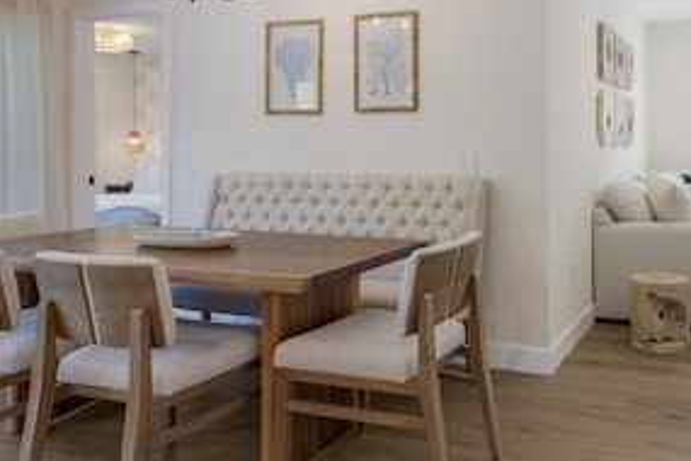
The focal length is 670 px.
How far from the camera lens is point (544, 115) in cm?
335

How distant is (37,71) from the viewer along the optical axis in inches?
191

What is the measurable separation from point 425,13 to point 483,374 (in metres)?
2.09

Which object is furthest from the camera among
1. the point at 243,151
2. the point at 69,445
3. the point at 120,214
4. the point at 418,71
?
the point at 120,214

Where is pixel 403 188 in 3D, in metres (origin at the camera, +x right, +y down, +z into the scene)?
(0.35, -0.25, 3.76)

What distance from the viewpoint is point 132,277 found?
2215 millimetres

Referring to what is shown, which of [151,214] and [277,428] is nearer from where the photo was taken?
[277,428]

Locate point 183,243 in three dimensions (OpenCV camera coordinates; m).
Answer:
(-0.61, 0.03, 2.94)

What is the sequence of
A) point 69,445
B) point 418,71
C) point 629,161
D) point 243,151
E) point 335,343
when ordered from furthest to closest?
point 629,161, point 243,151, point 418,71, point 69,445, point 335,343

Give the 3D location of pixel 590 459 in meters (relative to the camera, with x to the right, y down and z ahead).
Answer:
(0.93, 0.86, 2.50)

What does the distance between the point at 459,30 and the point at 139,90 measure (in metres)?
6.32

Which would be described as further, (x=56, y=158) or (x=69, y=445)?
(x=56, y=158)

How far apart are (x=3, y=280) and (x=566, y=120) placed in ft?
8.85

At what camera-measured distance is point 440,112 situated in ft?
12.1

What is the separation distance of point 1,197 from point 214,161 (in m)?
1.27

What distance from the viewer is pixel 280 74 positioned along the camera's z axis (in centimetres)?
424

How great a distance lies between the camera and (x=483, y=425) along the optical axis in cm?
285

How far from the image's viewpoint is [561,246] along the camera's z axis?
3.63 m

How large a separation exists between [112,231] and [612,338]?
9.28 ft

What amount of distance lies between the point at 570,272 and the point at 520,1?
162cm

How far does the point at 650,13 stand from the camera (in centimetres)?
579

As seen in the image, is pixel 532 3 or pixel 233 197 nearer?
pixel 532 3

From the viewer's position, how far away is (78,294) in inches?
91.0
